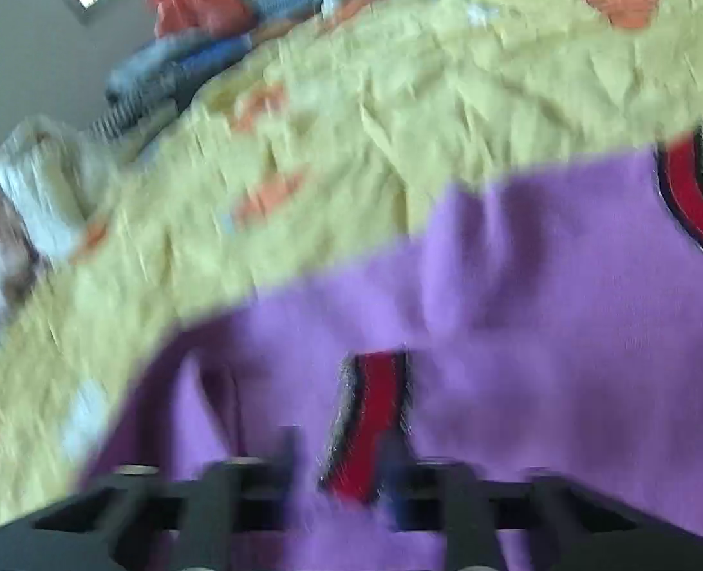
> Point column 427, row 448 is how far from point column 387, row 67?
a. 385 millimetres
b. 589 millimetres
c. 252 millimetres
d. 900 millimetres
a
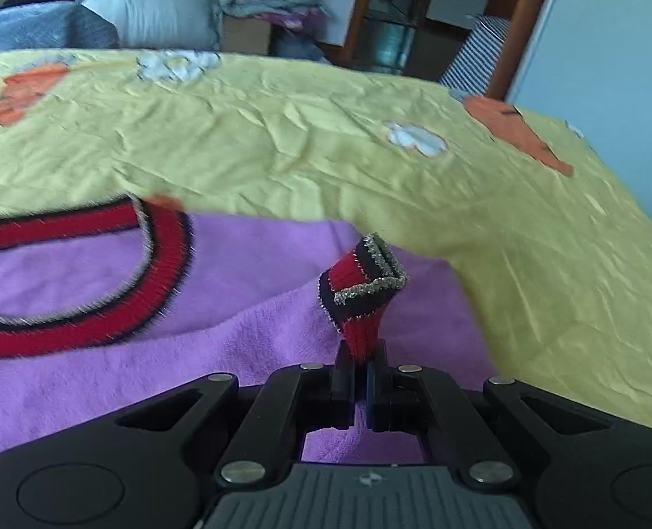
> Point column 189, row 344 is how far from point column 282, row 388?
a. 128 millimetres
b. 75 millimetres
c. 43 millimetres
a
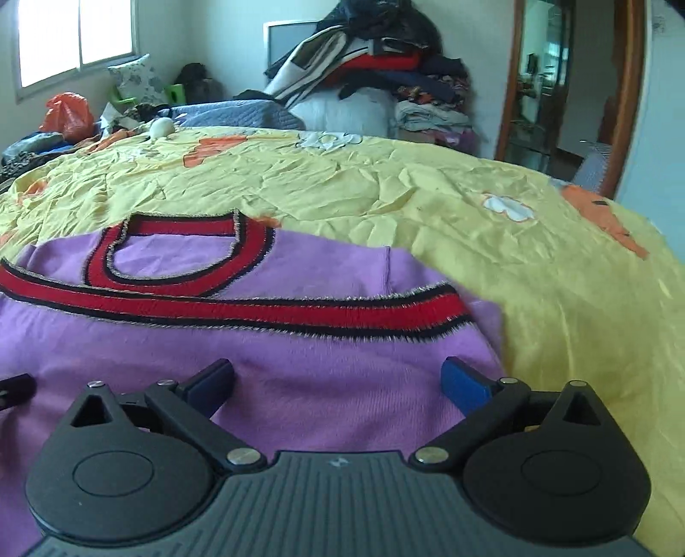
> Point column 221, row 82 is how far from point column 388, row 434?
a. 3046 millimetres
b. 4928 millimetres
a
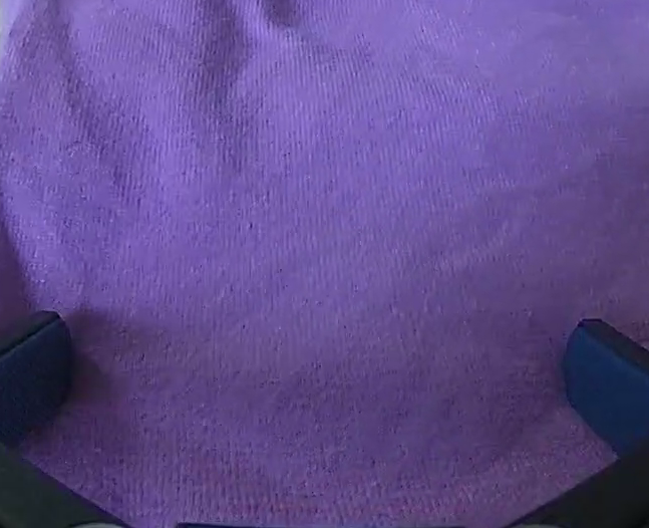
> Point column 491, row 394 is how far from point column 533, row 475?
19 millimetres
